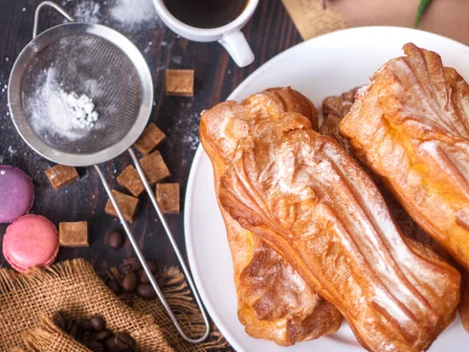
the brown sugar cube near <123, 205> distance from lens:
0.60 m
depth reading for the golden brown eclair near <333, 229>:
0.48 m
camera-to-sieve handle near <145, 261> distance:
0.59 m
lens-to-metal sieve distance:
0.61 m
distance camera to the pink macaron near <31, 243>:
0.59 m
